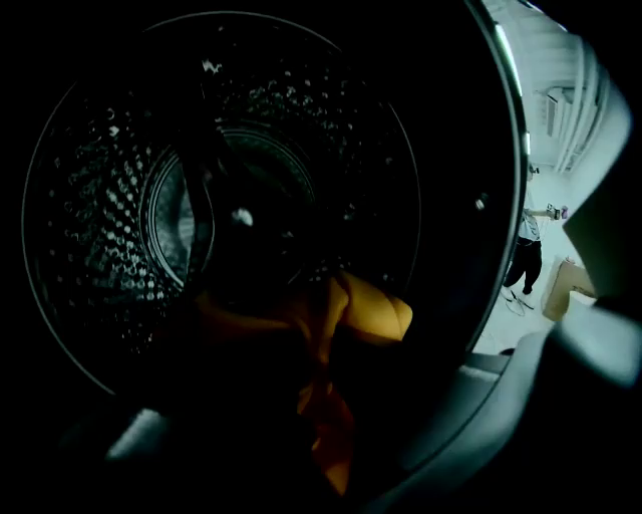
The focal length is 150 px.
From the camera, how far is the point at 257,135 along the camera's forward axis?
1.080 feet

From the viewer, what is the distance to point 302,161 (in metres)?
0.401

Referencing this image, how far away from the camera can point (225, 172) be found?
31.9cm

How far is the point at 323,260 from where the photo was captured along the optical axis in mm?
492

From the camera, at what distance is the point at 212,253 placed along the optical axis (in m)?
0.371

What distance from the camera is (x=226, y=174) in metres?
0.323

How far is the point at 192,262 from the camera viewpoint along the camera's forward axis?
0.338m

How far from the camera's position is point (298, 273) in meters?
0.514
